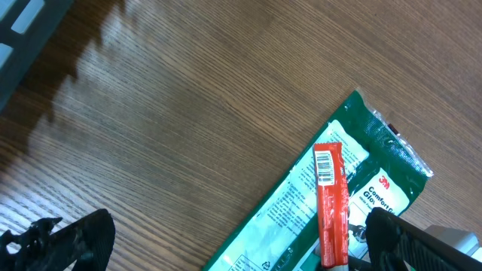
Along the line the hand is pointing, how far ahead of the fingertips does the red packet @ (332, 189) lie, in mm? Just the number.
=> 112
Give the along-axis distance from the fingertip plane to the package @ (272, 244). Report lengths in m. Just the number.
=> 0.092
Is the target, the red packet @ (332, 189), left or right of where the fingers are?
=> right
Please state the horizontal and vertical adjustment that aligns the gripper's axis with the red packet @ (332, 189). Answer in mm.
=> 85 to the right, 72 down
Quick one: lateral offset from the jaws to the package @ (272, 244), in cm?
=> 2.9 to the right
